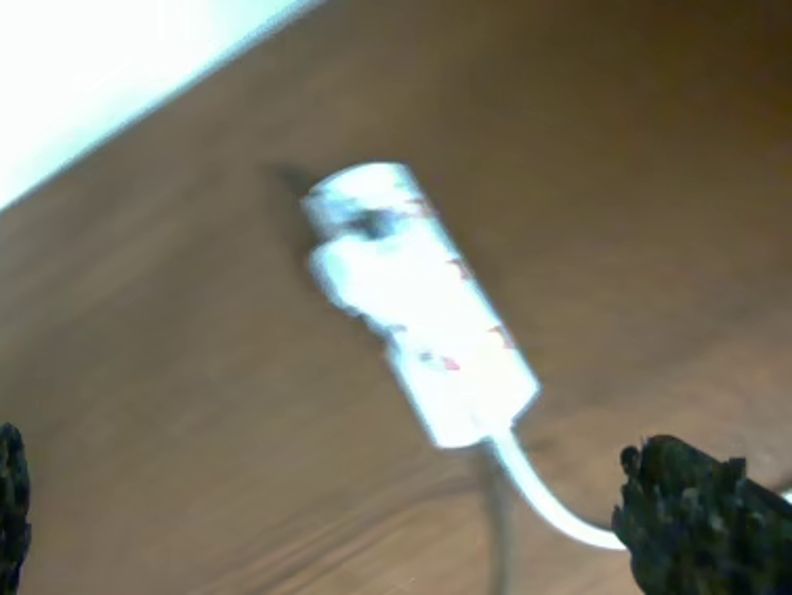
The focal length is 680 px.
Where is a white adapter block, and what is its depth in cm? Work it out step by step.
Location: (387, 261)
Opposite edges: (332, 175), (492, 434)
Size in pixels = sqrt((492 - 332)^2 + (434 - 175)^2) = 304 px
Real size ≈ 21.5 cm
Distance from the camera = focal length * real size / size in pixels = 680 * 21.5 / 304 = 48.1 cm
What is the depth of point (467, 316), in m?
0.44
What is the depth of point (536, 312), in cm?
45.5
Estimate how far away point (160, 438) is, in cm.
50.5
